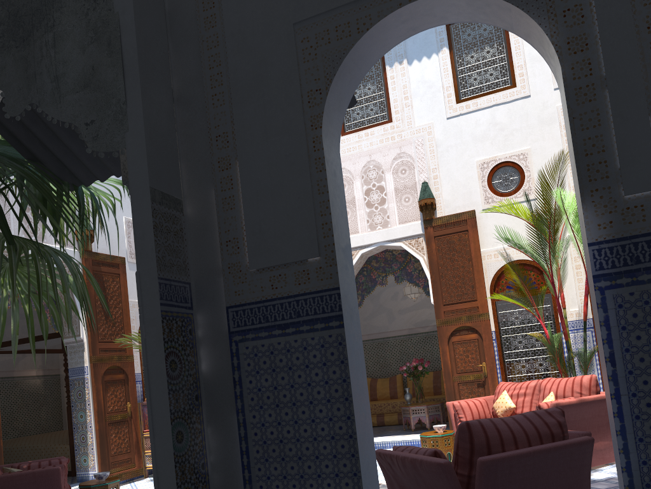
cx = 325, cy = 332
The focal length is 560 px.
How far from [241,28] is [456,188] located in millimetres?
4687

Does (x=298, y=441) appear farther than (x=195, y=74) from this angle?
No

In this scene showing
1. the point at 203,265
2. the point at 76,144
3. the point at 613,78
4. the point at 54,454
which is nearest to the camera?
the point at 613,78

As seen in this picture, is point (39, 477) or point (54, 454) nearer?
point (39, 477)

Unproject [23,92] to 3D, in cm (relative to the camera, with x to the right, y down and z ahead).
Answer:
(-103, -82, 190)

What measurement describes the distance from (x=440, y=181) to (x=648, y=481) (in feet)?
17.4

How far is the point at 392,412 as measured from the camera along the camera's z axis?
808 centimetres

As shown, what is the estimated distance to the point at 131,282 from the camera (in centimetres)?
666

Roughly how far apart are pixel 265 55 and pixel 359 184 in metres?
4.88

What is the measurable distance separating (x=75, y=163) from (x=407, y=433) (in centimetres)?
507

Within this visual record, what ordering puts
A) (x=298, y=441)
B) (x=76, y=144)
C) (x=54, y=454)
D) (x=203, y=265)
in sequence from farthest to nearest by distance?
(x=54, y=454) > (x=76, y=144) > (x=203, y=265) > (x=298, y=441)

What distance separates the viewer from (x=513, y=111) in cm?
601

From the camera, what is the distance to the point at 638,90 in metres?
1.45

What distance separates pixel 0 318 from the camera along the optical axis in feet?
13.5

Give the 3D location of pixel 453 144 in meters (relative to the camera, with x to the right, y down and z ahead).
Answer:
(1.44, -2.10, 6.24)

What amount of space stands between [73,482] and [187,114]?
510 centimetres

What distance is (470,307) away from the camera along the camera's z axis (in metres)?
6.06

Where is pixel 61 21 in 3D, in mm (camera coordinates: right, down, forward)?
(-867, -1021, 1833)

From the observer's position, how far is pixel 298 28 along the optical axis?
6.01 feet

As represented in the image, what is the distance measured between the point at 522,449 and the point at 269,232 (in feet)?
4.25

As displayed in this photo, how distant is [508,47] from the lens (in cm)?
605

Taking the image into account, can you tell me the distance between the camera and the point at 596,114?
1489mm
